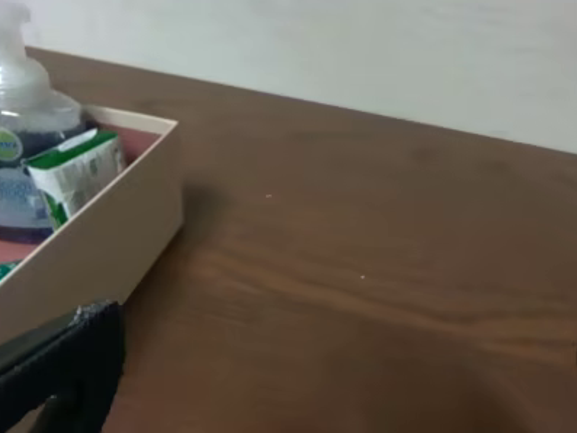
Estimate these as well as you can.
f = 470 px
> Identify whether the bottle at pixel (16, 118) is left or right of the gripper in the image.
left
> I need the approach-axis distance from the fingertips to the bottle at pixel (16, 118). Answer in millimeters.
197 millimeters
